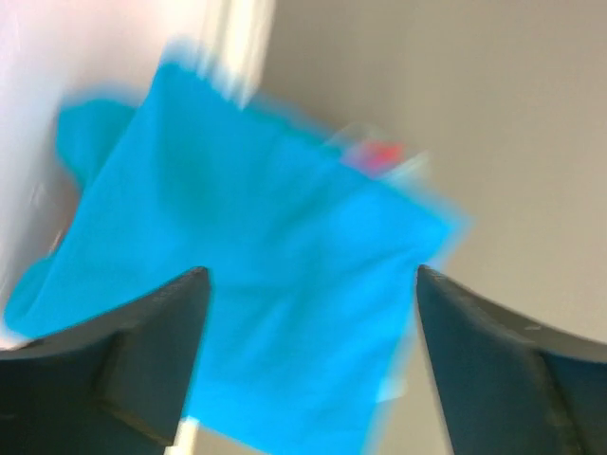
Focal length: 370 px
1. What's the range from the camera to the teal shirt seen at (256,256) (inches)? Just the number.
8.9
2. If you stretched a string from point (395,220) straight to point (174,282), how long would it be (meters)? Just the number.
0.147
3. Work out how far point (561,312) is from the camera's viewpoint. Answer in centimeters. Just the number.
33.0
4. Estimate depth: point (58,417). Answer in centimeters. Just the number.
6.4
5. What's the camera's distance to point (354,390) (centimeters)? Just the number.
21.4
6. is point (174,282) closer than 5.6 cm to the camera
no
